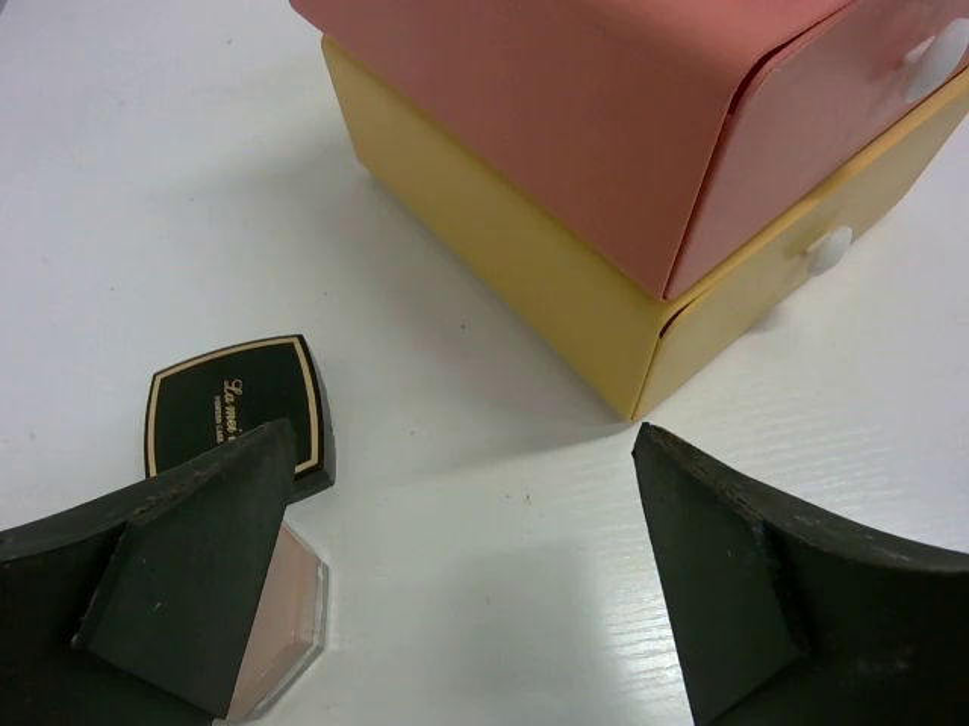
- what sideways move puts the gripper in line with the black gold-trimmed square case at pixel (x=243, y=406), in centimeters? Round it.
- 9 centimeters left
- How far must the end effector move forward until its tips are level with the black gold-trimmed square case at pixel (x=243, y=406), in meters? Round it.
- 0.05 meters
